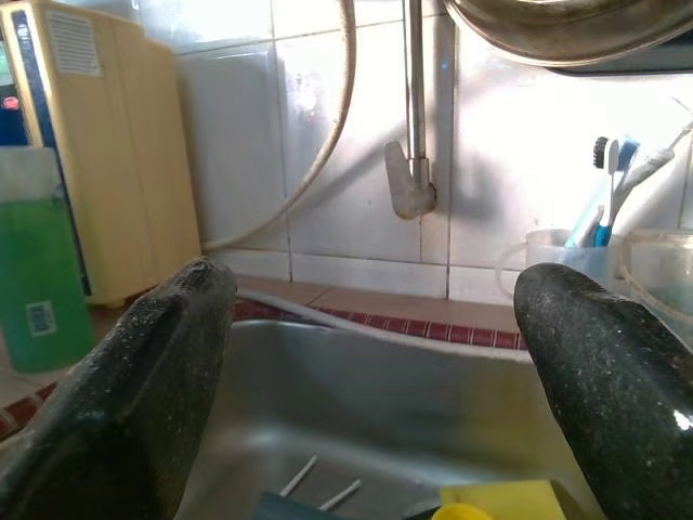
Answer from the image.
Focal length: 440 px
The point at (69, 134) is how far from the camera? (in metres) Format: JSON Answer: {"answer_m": 0.375}
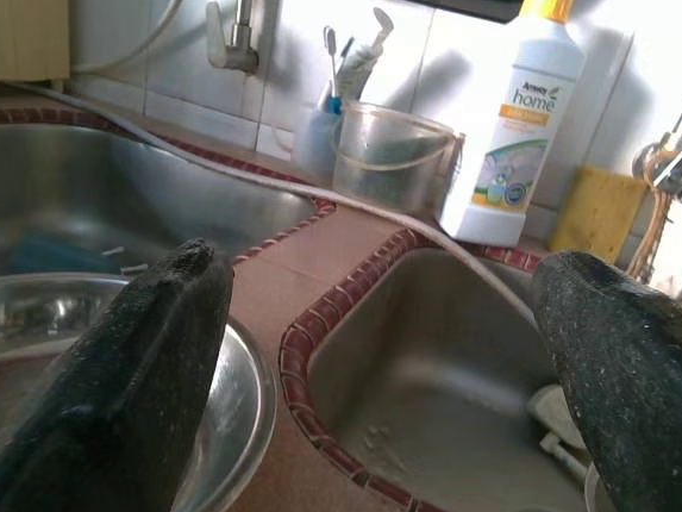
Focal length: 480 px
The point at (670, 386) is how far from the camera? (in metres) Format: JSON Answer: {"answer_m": 0.062}
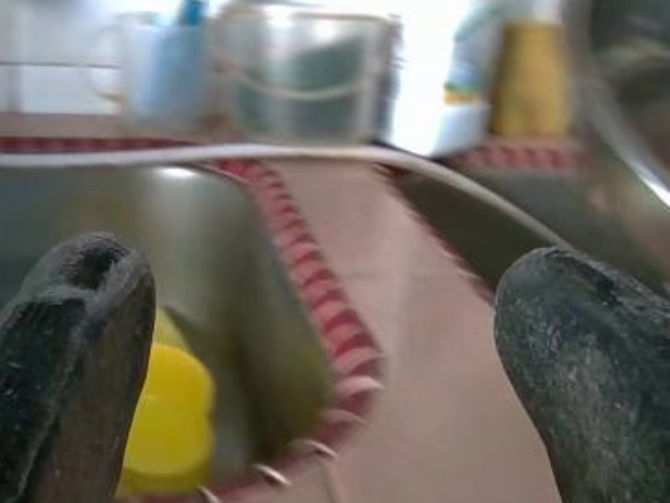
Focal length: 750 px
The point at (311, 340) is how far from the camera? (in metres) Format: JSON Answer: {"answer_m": 0.329}
